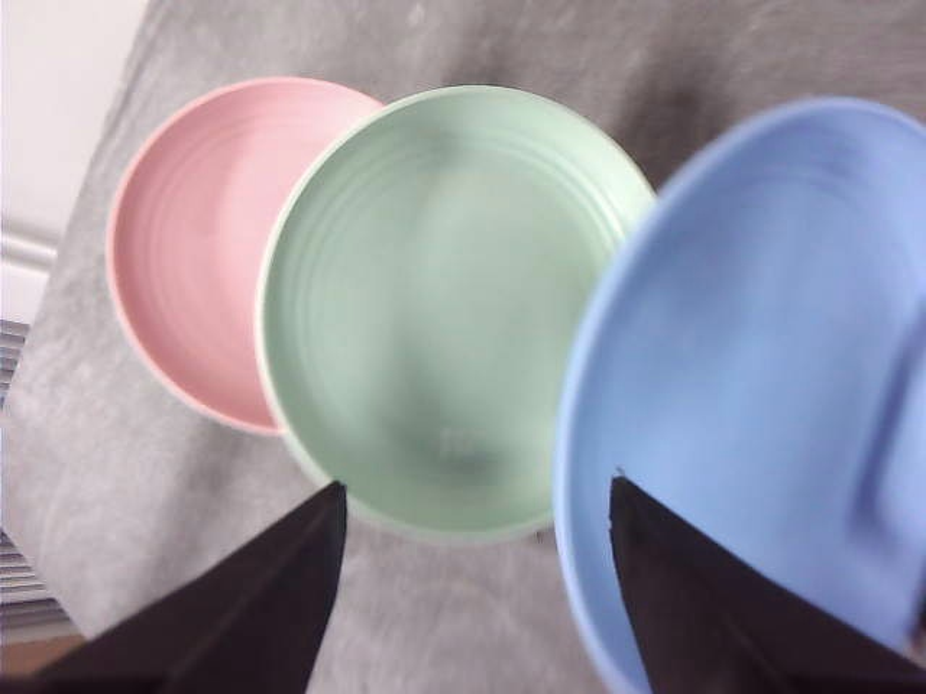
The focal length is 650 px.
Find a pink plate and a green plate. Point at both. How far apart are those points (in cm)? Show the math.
Pink plate: at (200, 195), depth ~ 38.0 cm
Green plate: at (442, 246), depth ~ 31.9 cm
Offset across the image ~ 14.8 cm
Depth offset = 38.0 - 31.9 = 6.1 cm
Total distance = sqrt(offset across the image**2 + depth offset**2) = sqrt(14.8**2 + 6.1**2) = 16.0 cm
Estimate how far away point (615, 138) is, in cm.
37.3
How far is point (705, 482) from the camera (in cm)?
22.5
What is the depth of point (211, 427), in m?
0.531
